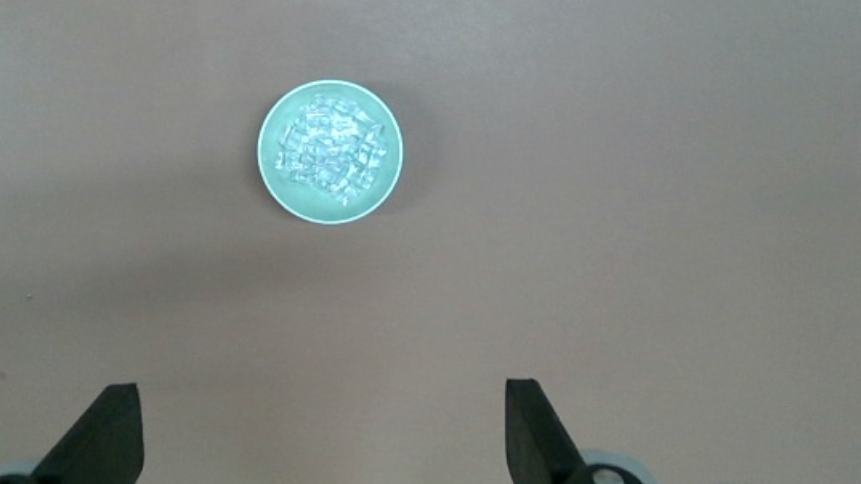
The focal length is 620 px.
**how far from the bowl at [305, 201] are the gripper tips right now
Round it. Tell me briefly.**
Something like 44 cm.

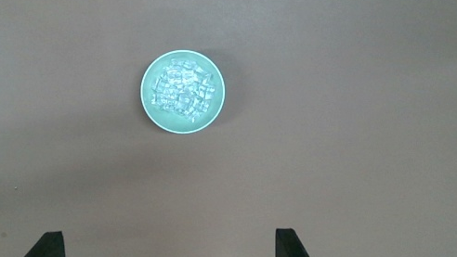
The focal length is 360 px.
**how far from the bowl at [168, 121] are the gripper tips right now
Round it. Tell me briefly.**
Something like 44 cm.

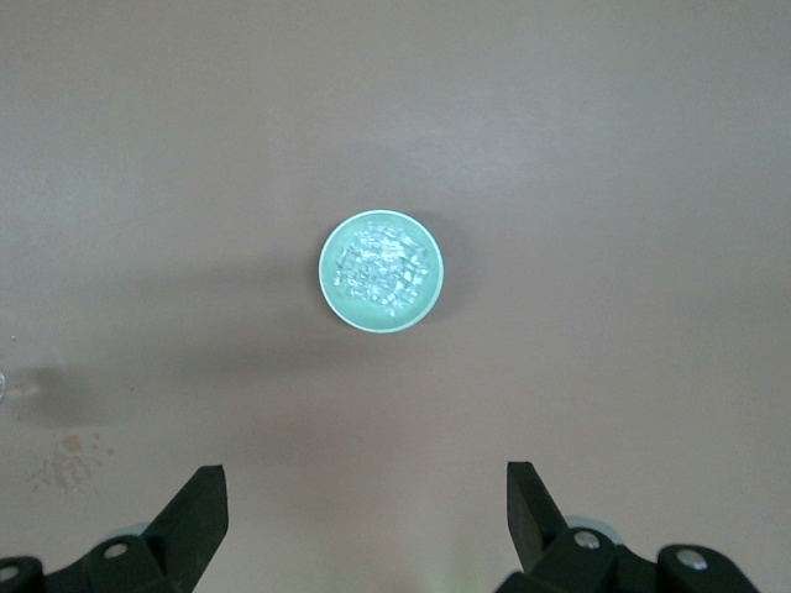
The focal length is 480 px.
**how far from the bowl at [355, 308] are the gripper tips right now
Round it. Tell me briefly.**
Something like 39 cm.

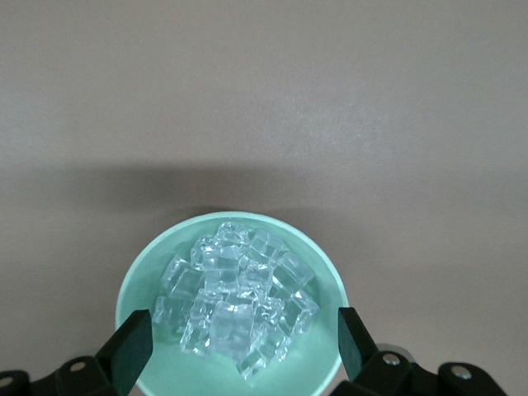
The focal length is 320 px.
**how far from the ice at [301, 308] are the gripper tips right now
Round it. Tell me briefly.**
Something like 5 cm.

